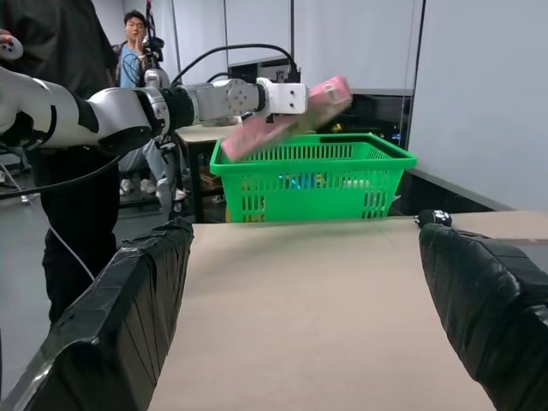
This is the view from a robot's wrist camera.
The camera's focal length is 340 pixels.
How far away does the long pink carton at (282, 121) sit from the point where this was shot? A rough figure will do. That's 56 cm.
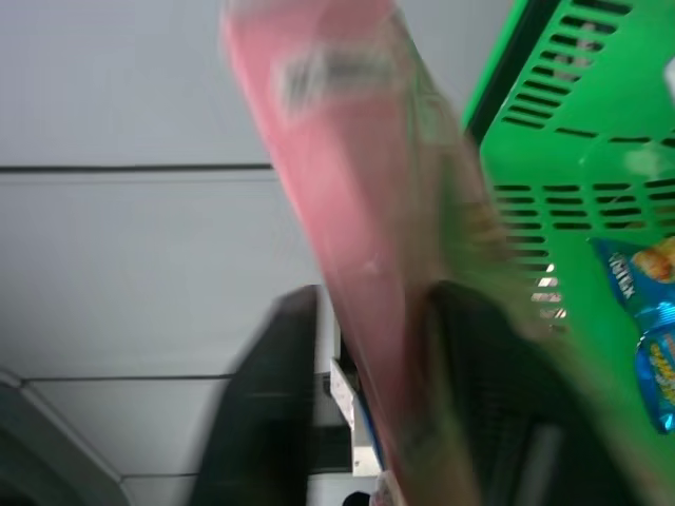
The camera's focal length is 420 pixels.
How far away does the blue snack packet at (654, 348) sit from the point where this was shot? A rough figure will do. That's 28 cm.
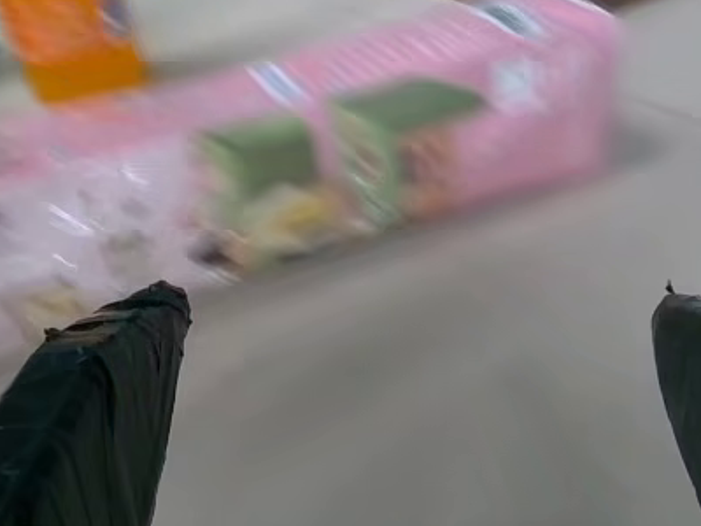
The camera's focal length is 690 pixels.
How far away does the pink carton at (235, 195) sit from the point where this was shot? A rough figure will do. That's 21 cm.
